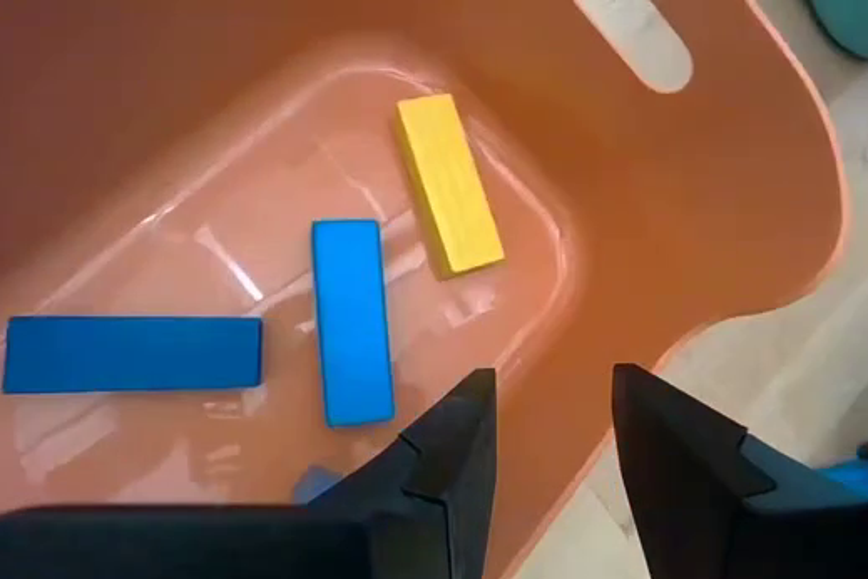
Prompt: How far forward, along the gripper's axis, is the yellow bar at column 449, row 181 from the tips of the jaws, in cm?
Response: 12.6

